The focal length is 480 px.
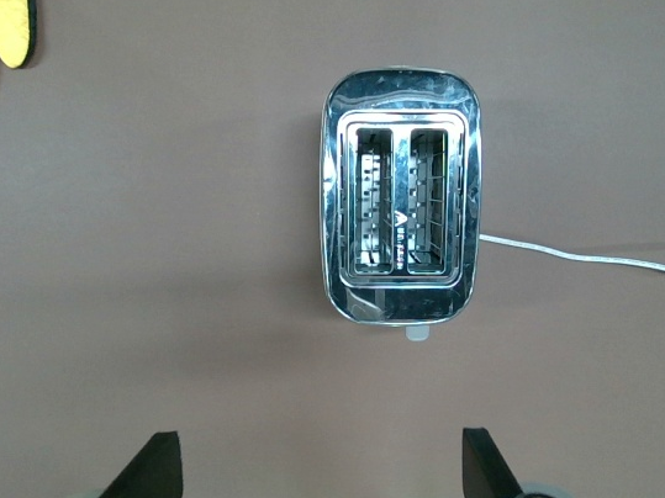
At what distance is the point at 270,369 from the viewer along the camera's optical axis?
67.5cm

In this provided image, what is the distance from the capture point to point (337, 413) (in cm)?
68.0

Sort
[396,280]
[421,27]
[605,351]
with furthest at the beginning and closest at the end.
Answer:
[605,351], [421,27], [396,280]

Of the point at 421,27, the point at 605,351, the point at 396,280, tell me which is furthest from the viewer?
the point at 605,351

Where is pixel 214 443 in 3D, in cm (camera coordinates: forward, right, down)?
(69.1, -17.2, 28.3)

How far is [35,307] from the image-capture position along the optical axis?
0.674 m

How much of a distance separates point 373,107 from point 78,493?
2.288 feet

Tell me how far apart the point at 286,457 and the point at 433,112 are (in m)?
0.523

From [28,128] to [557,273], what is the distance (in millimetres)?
734

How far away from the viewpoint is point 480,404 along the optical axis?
671 mm

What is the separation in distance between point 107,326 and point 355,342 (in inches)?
13.67

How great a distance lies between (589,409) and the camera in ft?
2.183

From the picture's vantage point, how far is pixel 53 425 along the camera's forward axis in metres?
0.696

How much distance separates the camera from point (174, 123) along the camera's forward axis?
2.095ft

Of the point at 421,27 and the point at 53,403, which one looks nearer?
the point at 421,27

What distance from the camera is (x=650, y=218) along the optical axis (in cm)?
62.9

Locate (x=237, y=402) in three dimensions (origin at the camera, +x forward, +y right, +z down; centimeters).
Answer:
(68.2, -13.6, 22.0)

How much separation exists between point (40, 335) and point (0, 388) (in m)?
0.102

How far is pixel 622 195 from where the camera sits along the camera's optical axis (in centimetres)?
62.8

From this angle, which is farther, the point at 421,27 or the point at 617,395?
the point at 617,395

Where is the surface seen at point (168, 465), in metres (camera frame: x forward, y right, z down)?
(0.141, -0.049, 0.064)

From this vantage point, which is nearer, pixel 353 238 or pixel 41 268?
pixel 353 238

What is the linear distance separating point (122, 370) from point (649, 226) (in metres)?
0.760
